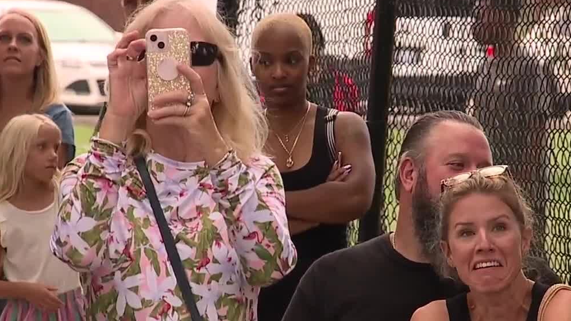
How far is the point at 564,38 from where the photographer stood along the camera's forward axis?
4.95 meters

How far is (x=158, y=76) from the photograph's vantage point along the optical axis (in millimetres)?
3325

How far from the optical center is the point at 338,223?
5060 millimetres

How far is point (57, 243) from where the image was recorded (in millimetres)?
3339

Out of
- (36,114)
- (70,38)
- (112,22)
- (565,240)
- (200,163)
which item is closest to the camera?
(200,163)

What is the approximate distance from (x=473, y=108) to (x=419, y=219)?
1948 mm

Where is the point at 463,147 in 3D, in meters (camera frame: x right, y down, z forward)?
(0.49, -0.04, 3.77)

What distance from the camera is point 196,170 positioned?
3.37 m

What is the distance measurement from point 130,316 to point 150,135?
1.54 ft

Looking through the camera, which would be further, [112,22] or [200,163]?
[112,22]

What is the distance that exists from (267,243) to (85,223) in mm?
443

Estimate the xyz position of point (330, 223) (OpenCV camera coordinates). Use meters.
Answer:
(0.17, 0.23, 5.02)

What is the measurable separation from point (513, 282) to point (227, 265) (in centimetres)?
72

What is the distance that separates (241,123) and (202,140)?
9.7 inches

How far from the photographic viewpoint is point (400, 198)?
3900 mm

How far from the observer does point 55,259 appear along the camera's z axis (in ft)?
18.1

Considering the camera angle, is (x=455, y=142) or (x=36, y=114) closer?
(x=455, y=142)

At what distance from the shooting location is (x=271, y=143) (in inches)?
202

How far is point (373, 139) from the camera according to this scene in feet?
19.1

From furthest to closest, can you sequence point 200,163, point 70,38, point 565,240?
1. point 70,38
2. point 565,240
3. point 200,163

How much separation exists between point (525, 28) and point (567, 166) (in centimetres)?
64

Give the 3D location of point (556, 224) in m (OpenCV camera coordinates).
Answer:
(1.00, 0.23, 4.98)

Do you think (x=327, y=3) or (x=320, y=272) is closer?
(x=320, y=272)
